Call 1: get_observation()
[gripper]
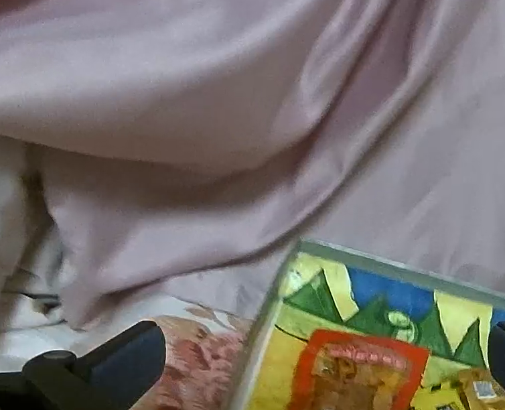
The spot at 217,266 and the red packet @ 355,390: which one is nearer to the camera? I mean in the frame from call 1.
The red packet @ 355,390.

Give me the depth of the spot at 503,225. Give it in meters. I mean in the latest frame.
Approximately 0.434 metres.

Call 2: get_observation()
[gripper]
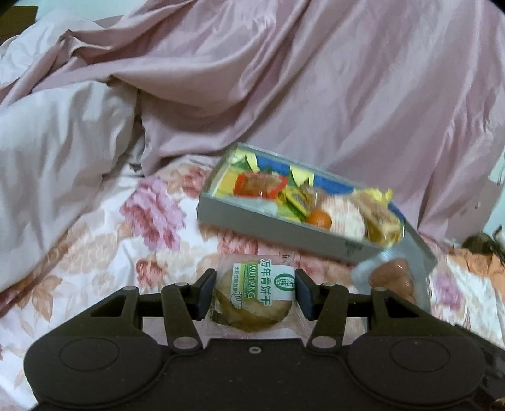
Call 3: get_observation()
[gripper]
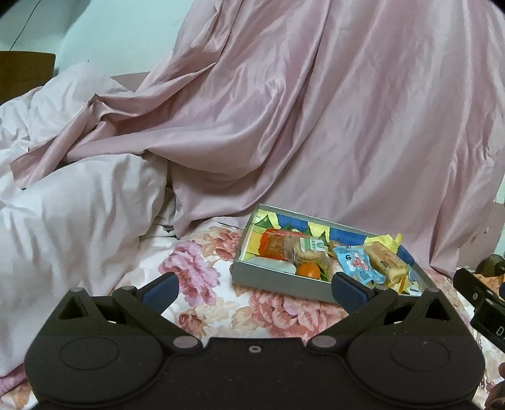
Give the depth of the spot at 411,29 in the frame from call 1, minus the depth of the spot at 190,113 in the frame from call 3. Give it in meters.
-0.146 metres.

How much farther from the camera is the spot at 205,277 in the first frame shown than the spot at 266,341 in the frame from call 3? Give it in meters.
0.314 metres.

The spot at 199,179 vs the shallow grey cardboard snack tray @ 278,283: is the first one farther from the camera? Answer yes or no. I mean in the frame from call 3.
Yes.

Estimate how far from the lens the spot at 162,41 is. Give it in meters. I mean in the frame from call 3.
Approximately 0.580 metres.

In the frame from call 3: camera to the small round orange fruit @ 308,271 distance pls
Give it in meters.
Approximately 0.316 metres.

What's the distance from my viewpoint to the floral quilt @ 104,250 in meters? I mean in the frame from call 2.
Approximately 0.259 metres.

